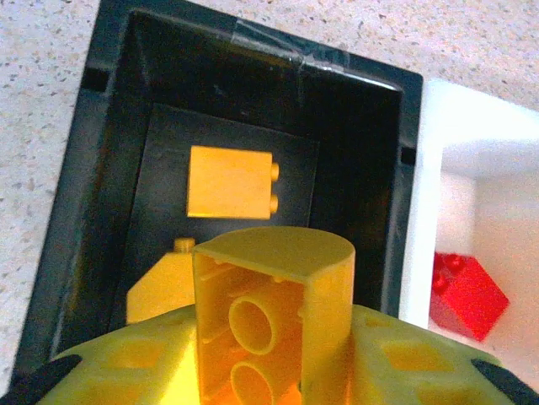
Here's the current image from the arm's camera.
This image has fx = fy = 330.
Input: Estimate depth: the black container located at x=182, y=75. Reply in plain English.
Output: 14.0 centimeters.
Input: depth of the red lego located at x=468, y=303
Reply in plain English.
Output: About 18.1 centimeters.
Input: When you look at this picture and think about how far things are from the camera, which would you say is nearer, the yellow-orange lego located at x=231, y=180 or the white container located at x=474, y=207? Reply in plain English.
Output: Closer: the yellow-orange lego
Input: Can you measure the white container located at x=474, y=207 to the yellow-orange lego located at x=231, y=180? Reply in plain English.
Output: Approximately 17.8 centimeters.
